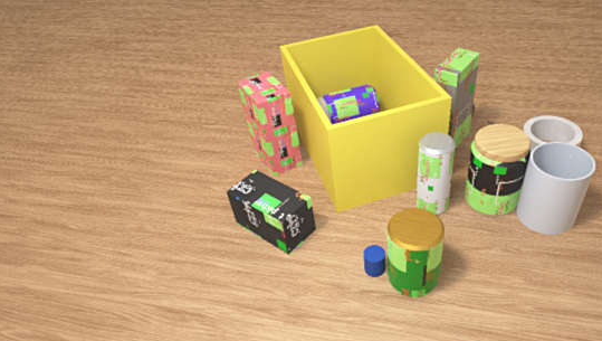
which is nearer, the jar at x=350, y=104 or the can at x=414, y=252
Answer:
can
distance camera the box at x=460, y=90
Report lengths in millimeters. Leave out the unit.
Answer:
768
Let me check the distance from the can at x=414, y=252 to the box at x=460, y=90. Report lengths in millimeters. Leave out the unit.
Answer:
345
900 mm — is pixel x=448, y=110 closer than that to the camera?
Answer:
Yes
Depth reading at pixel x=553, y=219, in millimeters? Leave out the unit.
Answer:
650
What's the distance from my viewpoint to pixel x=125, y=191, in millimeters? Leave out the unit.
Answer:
890
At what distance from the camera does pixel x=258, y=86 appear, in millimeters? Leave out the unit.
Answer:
806
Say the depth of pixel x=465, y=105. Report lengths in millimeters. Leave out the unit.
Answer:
813
